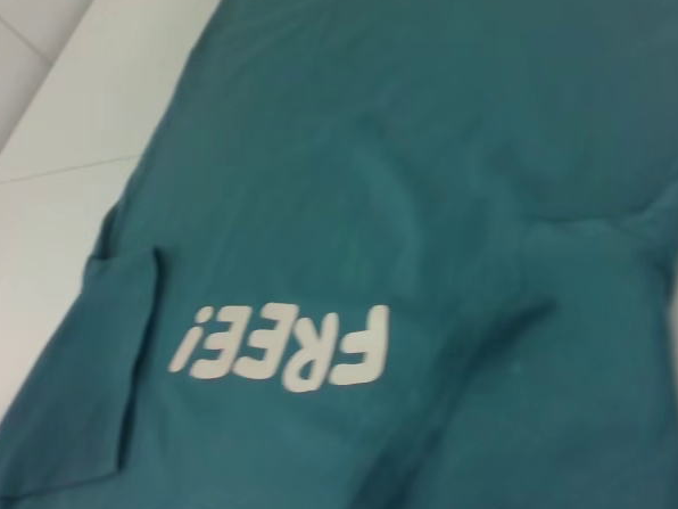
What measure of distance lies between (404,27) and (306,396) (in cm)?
30.6

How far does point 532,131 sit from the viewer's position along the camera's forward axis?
41.4cm

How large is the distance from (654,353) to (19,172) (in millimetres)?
772

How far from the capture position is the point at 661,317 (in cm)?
30.8

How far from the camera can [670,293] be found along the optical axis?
31.5 centimetres

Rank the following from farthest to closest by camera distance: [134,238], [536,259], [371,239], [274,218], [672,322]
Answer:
[134,238]
[274,218]
[371,239]
[536,259]
[672,322]

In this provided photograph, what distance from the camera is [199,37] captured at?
754 millimetres

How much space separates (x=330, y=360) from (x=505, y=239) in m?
0.12

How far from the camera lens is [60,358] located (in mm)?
570

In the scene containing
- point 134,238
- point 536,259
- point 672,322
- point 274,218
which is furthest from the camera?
point 134,238

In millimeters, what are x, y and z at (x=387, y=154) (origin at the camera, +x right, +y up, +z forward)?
(34, 70, 479)

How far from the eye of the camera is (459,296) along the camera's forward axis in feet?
1.24

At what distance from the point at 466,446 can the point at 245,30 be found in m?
0.52

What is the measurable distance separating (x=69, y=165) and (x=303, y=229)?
0.41 metres

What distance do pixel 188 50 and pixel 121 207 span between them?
21.7cm

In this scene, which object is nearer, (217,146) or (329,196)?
(329,196)

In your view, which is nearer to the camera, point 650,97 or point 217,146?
point 650,97

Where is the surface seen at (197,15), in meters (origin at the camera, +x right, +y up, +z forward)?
(-0.162, 0.274, 0.800)

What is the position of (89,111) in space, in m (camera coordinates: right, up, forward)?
(-0.297, 0.171, 0.832)

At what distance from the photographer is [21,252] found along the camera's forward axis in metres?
0.73

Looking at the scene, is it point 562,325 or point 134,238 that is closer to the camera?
point 562,325

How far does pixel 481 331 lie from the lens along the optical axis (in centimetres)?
35.8

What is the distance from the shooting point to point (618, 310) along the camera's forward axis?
32.1cm
